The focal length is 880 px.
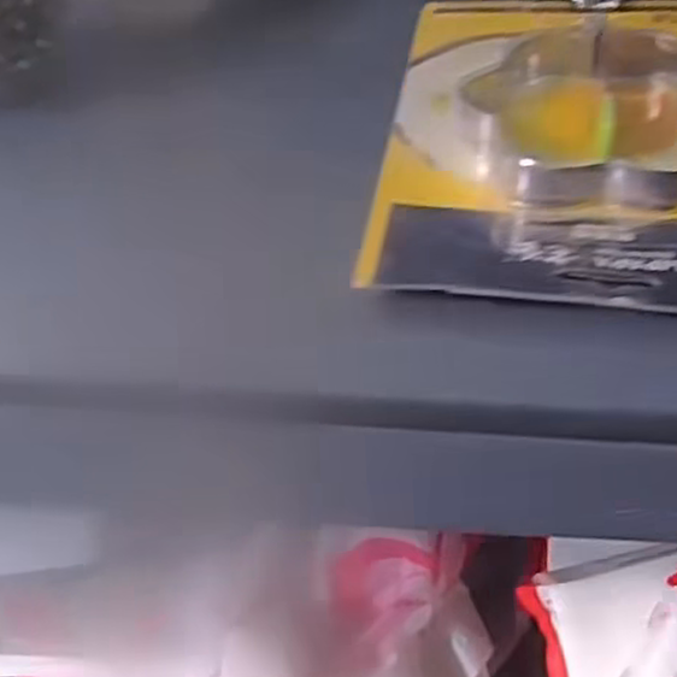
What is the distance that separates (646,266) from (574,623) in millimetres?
334

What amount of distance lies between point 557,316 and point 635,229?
48 millimetres

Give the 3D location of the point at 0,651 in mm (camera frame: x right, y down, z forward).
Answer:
(-208, 194, 536)

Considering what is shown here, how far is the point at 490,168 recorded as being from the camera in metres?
0.29

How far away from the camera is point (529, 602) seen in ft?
1.79

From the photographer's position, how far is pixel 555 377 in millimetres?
237

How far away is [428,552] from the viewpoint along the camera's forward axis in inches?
21.85

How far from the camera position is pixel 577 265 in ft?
0.84

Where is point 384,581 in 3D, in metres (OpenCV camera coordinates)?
(0.030, 0.155, 0.545)

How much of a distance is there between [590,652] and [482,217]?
13.51 inches

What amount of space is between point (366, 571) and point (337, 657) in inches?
2.24

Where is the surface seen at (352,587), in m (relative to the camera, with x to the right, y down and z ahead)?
(0.010, 0.157, 0.542)

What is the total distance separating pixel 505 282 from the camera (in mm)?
251

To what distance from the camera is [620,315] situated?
0.24m

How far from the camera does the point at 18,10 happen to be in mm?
339

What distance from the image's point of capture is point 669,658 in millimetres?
473
